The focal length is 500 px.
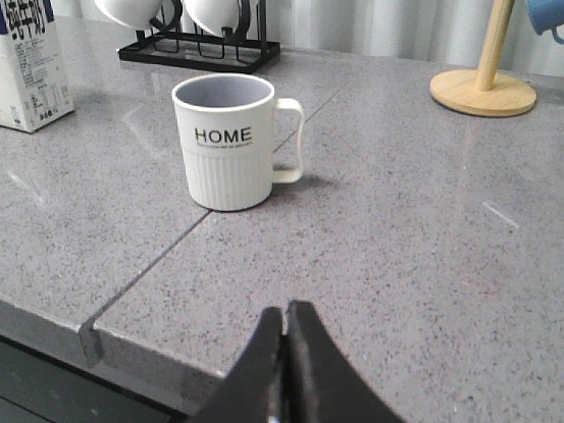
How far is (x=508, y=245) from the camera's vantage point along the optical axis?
1.278 ft

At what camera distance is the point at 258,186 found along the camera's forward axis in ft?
1.393

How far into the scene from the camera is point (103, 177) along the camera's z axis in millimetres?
480

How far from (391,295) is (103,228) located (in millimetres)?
234

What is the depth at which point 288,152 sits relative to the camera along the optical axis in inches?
20.42

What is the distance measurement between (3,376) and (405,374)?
38.7 cm

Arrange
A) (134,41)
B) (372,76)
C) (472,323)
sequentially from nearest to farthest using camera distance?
(472,323)
(372,76)
(134,41)

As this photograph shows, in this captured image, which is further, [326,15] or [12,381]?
[326,15]

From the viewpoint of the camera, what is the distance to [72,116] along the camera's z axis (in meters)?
0.600

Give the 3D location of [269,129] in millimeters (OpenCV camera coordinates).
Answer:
(-10, -66, 407)

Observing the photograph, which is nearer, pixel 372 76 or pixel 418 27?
pixel 372 76

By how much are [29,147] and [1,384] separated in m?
0.239

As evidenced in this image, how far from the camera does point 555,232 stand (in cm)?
40.2

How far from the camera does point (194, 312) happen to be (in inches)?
13.19

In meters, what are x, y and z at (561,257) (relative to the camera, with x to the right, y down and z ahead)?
(0.209, 0.034, 0.377)

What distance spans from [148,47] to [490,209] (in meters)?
0.601

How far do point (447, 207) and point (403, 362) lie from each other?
0.582 feet

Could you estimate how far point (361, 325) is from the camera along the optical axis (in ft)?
1.062

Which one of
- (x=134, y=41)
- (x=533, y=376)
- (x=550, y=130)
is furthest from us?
(x=134, y=41)

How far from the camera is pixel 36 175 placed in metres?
0.486

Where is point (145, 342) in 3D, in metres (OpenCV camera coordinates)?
(-0.085, 0.082, 0.314)

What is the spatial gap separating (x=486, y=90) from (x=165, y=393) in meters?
0.507

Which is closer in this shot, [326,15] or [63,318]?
[63,318]
